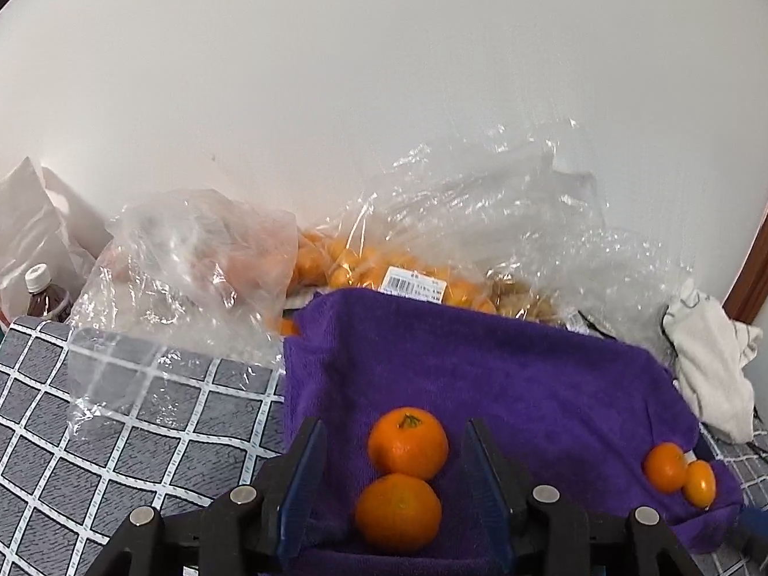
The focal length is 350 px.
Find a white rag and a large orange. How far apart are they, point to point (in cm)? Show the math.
White rag: at (696, 319), depth ≈ 34.0 cm
Large orange: at (407, 441), depth ≈ 17.3 cm
Offset in the image plane ≈ 39.5 cm
Depth offset = 34.0 − 17.3 = 16.7 cm
Distance = √(offset in the image plane² + depth offset²) = √(39.5² + 16.7²) = 42.9 cm
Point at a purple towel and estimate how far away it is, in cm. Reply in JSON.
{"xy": [571, 405], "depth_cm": 27.1}
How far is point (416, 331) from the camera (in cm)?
28.5
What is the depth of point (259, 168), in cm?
34.4
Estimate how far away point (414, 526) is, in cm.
14.2
